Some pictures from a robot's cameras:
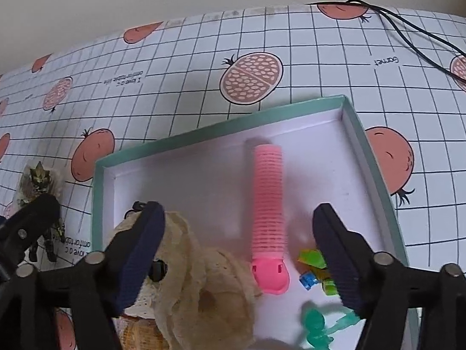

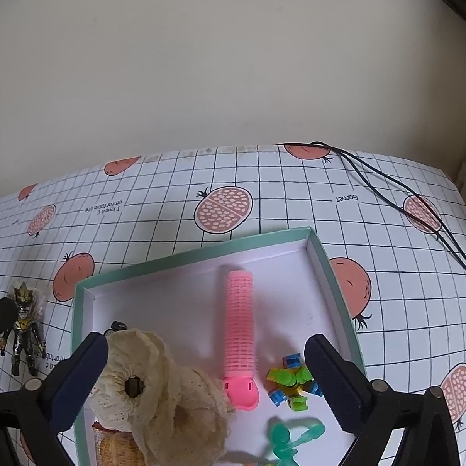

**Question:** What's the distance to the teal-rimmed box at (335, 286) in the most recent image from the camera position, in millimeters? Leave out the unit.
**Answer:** 163

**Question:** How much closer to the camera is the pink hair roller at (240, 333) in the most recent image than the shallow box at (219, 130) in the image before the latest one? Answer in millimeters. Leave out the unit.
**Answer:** 50

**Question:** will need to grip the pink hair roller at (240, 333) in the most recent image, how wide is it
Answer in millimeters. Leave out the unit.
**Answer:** 22

